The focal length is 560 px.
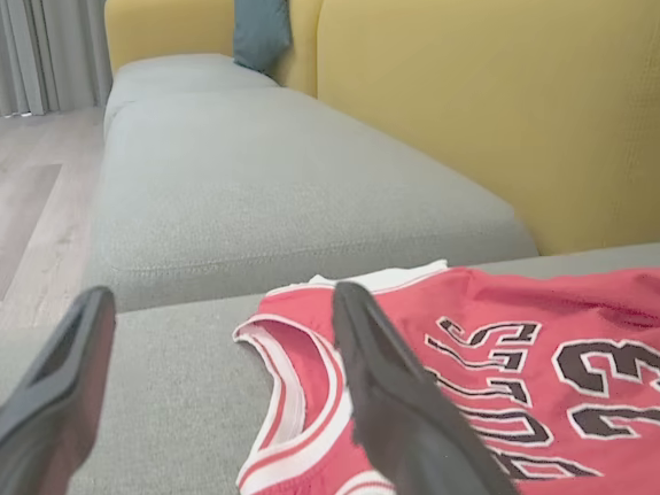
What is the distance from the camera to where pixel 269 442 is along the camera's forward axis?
28.5 cm

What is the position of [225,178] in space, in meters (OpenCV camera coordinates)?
(-0.145, -0.096, 0.773)

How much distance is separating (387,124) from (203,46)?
1770 mm

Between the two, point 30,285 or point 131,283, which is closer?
point 131,283

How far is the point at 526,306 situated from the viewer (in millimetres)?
431

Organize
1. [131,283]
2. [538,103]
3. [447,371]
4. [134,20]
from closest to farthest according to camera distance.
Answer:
1. [447,371]
2. [131,283]
3. [538,103]
4. [134,20]

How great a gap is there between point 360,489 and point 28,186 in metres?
2.083

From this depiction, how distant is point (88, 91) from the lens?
133.44 inches

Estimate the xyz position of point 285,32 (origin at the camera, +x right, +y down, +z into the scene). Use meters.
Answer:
(-0.141, -0.672, 1.768)

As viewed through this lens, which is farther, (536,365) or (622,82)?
(622,82)

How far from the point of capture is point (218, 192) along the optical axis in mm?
735

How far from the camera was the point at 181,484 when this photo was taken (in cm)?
27.1

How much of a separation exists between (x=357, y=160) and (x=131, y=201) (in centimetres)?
34.4

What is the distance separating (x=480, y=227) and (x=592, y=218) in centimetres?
12.9

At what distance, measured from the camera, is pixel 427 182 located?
0.811 metres

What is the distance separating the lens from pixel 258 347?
36.8 cm

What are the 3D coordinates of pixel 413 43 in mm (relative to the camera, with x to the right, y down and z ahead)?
(149, -374, 1077)

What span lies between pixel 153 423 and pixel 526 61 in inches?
27.08

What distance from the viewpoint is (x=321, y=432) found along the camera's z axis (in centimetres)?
29.2

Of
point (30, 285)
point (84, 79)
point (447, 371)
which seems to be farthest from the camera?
point (84, 79)

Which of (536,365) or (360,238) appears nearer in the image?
(536,365)

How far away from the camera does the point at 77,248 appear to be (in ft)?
4.694

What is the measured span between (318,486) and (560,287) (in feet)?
0.793
